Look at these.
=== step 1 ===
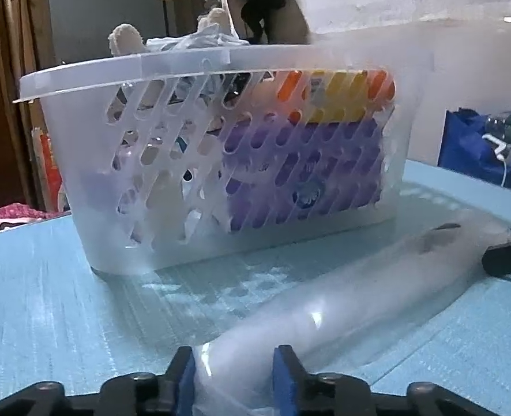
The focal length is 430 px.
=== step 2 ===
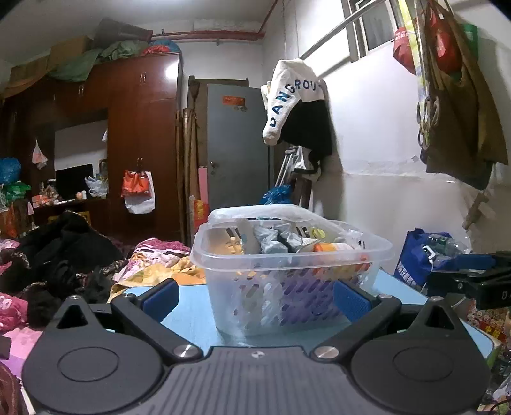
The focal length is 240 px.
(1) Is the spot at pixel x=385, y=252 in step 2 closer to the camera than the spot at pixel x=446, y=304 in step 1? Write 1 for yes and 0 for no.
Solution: 0
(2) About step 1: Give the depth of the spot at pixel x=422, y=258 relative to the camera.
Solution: 23.0 cm.
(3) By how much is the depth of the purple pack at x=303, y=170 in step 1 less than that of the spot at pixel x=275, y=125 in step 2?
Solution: 99.5 cm.
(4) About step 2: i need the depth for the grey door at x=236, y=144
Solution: 268.7 cm.
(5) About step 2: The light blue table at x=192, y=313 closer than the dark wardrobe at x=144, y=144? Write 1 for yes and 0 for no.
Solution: 1
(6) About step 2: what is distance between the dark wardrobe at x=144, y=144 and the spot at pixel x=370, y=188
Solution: 214.4 cm.
